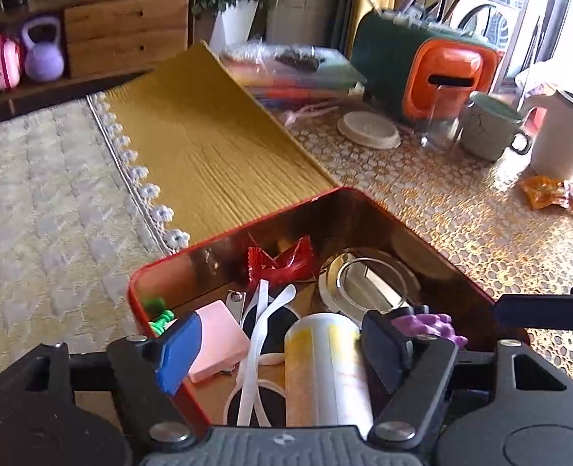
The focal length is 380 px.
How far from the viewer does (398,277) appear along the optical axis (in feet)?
0.876

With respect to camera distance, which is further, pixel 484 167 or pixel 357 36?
pixel 357 36

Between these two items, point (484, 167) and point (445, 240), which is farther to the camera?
point (484, 167)

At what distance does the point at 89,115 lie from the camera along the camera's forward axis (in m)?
0.442

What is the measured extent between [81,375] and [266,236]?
0.623 feet

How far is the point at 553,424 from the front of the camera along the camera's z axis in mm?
51

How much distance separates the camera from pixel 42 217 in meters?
0.305

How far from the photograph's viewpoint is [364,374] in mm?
193

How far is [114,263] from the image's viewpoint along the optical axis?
282 millimetres

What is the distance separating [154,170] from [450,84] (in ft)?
1.351

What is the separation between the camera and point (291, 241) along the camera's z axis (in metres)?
0.284

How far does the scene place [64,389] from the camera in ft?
0.215

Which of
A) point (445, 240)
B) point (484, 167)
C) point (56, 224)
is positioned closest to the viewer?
point (56, 224)

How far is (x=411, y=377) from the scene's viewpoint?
79 millimetres

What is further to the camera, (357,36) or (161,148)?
(357,36)

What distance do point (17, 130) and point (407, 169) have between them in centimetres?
50.2

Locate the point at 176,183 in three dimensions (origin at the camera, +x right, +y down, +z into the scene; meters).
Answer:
(-0.107, -0.049, 0.364)

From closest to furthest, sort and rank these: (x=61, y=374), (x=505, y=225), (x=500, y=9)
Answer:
(x=61, y=374), (x=505, y=225), (x=500, y=9)

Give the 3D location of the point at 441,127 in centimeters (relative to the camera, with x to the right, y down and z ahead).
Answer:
(22.3, -15.1, 50.8)

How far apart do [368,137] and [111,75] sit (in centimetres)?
129.9

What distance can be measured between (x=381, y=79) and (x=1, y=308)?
20.42 inches

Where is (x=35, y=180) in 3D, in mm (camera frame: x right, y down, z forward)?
(-262, -53, 338)

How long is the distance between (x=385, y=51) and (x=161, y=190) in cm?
35.3
